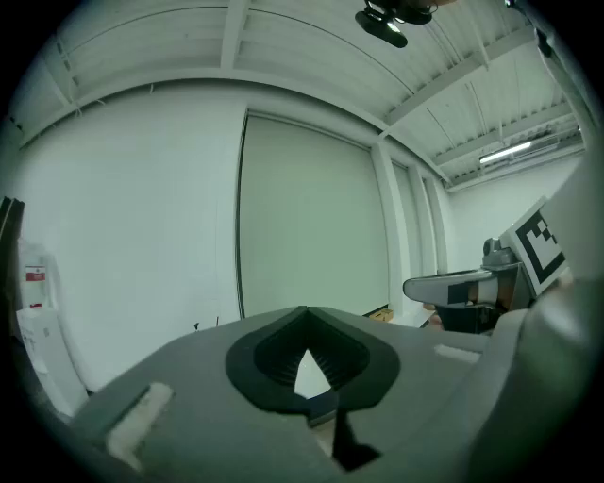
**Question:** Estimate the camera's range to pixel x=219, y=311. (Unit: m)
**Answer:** About 0.662 metres

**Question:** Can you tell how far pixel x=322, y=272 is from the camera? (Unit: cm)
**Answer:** About 110.7 centimetres

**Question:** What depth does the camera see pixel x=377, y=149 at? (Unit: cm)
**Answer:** About 149.2 centimetres

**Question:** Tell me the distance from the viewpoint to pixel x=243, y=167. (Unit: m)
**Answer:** About 0.948 metres

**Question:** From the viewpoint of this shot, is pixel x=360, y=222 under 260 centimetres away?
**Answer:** Yep

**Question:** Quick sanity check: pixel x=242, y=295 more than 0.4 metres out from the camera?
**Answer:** Yep

